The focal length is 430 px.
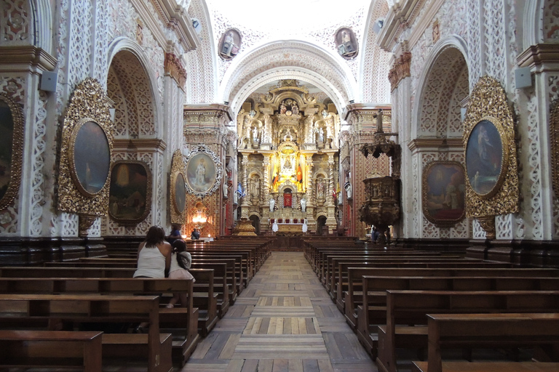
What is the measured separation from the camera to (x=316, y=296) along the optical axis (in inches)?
246

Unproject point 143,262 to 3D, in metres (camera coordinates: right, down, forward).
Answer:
(-1.20, 0.67, 3.75)

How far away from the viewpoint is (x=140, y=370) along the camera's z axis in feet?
9.14

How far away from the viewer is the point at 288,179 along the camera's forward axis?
30.2 meters

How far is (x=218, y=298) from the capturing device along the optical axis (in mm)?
5059

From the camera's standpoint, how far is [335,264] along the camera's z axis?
19.6 ft

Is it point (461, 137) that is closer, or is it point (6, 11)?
point (6, 11)

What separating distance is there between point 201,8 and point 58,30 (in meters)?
11.8

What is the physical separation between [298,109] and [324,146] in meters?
3.22

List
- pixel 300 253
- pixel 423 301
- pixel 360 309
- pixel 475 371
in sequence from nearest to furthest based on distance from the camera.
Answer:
1. pixel 475 371
2. pixel 423 301
3. pixel 360 309
4. pixel 300 253

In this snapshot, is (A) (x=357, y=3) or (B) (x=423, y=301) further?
(A) (x=357, y=3)

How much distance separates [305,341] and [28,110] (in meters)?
4.28

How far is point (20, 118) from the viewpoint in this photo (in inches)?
202

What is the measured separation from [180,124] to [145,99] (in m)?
1.84

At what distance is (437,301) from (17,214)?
191 inches

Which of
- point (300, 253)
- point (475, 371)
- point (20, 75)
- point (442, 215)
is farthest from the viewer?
point (300, 253)

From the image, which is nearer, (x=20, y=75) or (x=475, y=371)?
(x=475, y=371)

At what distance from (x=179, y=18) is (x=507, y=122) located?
8469mm

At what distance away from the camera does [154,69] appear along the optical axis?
10.0 m

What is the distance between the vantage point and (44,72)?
17.9ft

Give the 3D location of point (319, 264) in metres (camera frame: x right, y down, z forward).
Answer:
(0.83, 1.62, 8.74)

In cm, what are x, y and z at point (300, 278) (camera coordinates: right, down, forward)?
(41, 185, 852)

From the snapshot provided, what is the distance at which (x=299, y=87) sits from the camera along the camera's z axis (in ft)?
91.7
